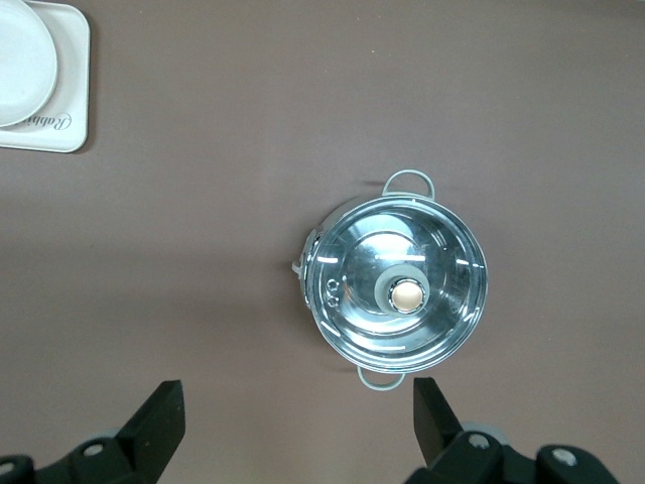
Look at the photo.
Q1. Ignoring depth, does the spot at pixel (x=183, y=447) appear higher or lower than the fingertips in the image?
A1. Lower.

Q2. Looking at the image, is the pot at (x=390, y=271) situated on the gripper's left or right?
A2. Right.

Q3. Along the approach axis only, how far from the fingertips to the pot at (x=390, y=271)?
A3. 32.5 cm.

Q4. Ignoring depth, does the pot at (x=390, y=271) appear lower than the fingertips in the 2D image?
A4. No.

